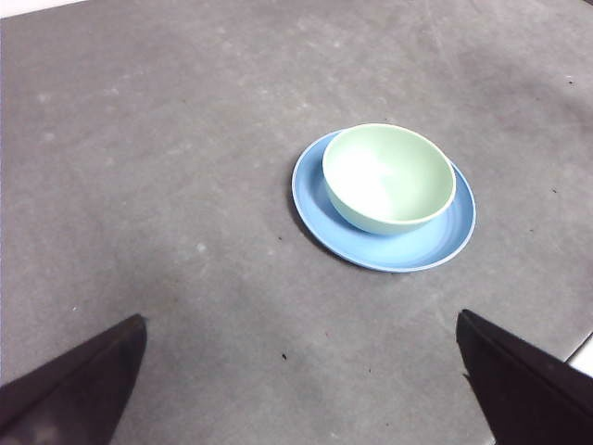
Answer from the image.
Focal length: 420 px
sideways alignment to the blue plate at (424, 247) - 0.12 metres to the right
the green bowl at (390, 180) left-right relation to gripper - right
remaining stroke from the jaw tips to the green bowl at (390, 180) - 0.37 metres
